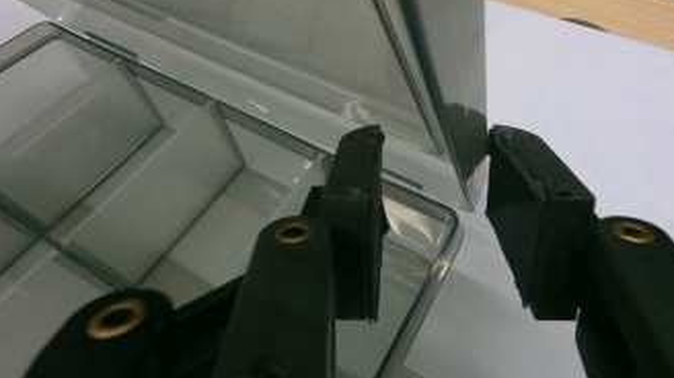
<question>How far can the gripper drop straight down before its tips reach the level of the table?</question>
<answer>6.6 cm</answer>
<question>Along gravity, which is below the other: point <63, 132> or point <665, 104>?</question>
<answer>point <665, 104></answer>
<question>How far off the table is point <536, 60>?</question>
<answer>0.0 cm</answer>
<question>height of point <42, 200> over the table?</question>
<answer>1.7 cm</answer>
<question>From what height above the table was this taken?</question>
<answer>16.1 cm</answer>
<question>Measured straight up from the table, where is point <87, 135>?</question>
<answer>2.5 cm</answer>
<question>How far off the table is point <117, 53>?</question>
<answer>4.4 cm</answer>
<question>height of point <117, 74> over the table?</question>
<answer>3.8 cm</answer>
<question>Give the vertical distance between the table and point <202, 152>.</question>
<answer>2.7 cm</answer>
